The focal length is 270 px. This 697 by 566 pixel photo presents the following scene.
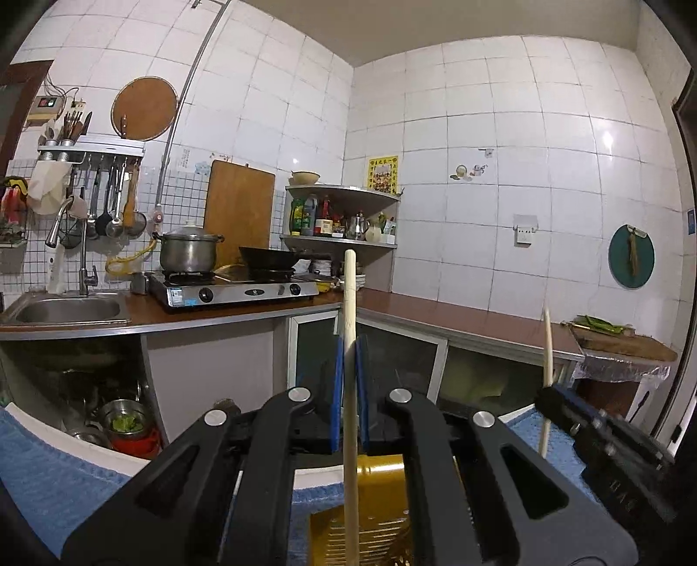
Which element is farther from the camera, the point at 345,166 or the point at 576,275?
the point at 345,166

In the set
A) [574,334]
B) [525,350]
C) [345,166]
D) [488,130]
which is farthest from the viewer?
[345,166]

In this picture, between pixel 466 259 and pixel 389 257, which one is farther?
pixel 389 257

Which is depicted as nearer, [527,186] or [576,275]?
[576,275]

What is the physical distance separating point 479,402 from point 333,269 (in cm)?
126.0

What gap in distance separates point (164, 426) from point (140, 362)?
249 mm

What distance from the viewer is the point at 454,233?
1510mm

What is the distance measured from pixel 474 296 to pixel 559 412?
4.834ft

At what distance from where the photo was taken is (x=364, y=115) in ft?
6.181

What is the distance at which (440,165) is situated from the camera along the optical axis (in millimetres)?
1538

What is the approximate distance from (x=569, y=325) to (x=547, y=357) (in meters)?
1.366

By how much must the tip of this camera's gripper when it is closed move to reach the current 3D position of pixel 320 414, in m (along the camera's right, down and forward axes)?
(-0.008, 0.007, -0.056)

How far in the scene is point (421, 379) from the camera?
1057 millimetres

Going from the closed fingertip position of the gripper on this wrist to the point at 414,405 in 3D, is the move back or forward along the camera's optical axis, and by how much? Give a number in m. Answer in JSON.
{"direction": "back", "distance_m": 0.057}

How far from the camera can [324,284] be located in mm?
1479

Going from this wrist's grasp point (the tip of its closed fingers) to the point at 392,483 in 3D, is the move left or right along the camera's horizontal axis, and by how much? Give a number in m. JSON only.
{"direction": "right", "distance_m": 0.024}

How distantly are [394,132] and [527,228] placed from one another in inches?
44.55

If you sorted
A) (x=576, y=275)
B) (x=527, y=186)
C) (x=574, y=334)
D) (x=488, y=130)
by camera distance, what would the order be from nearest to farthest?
(x=574, y=334) → (x=576, y=275) → (x=527, y=186) → (x=488, y=130)

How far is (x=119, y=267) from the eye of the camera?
89.1 centimetres

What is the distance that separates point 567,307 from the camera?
1086 millimetres

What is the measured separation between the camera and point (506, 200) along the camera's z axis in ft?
4.246

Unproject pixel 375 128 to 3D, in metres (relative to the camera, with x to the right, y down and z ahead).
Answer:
(0.209, -1.144, 1.829)

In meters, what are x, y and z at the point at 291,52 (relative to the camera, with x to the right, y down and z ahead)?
(-0.413, -1.638, 1.416)

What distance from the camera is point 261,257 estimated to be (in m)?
1.169

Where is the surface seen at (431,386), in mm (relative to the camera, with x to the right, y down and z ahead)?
(342, 447, 1009)

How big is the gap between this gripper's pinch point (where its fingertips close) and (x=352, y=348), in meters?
0.013

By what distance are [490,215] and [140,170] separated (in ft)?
6.095
